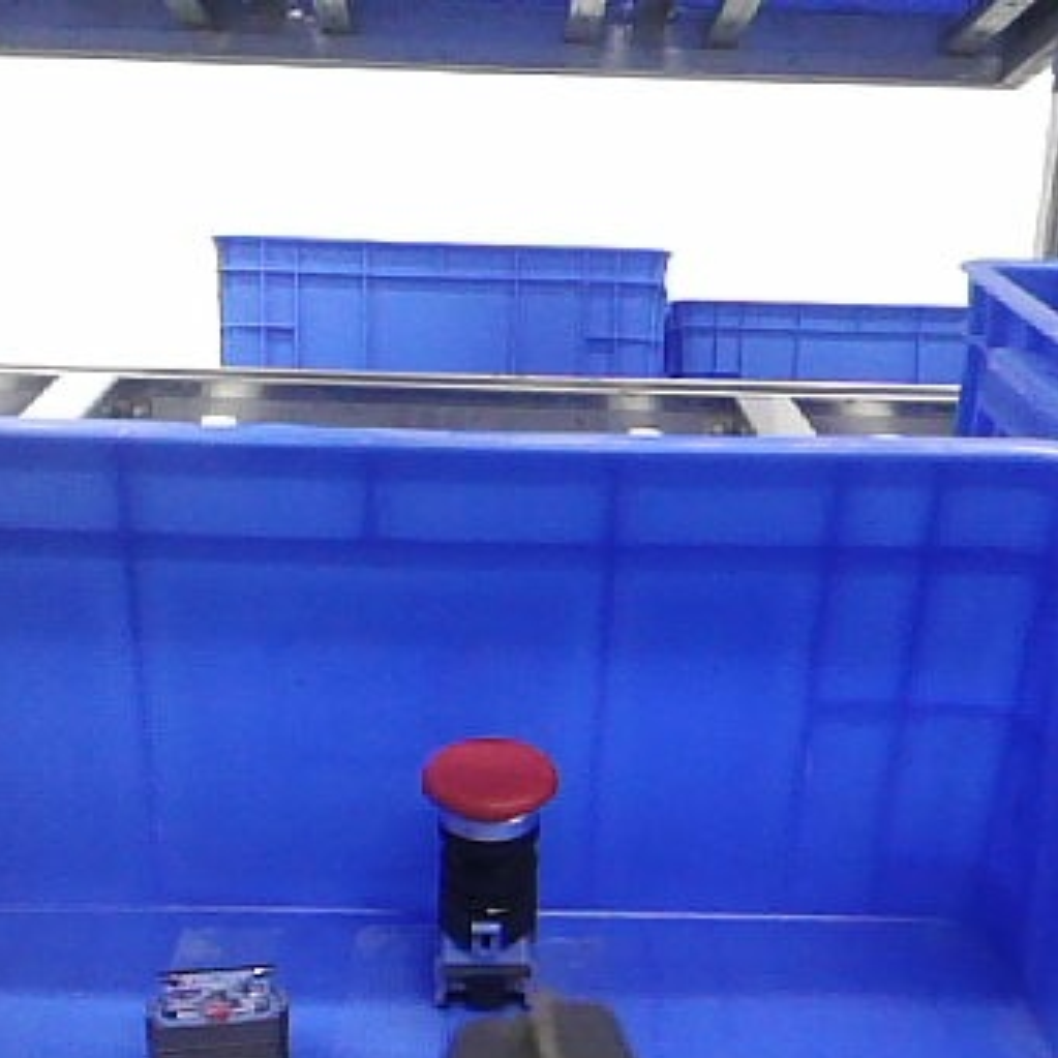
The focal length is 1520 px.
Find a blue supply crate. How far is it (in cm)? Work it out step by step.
Pixel: (305, 302)
Opposite edges: (222, 300), (663, 315)
Apparent span = √((663 − 222)² + (315 − 300)²) = 441 px
Actual span ≈ 43.6 cm
Distance from the camera = focal length × actual span ÷ apparent span = 1520 × 43.6 ÷ 441 = 150.3 cm
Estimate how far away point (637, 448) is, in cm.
43.3
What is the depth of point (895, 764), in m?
0.478
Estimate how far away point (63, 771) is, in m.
0.470
